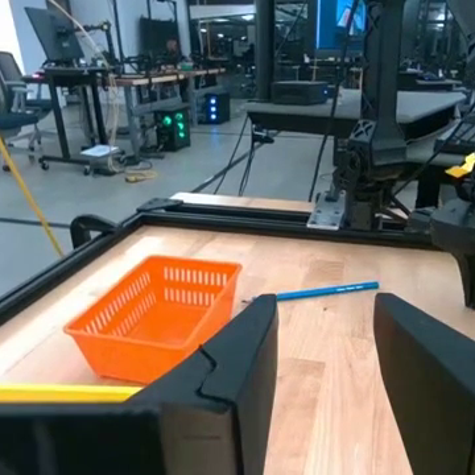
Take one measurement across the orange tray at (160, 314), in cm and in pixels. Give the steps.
Real size: about 16.2 cm
Opposite edges: (93, 368), (220, 263)
Size in the image = sqrt((220 - 93)^2 + (368 - 263)^2) = 165 px
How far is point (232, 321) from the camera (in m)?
0.087
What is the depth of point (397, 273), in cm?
56.7
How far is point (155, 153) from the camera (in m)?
4.747
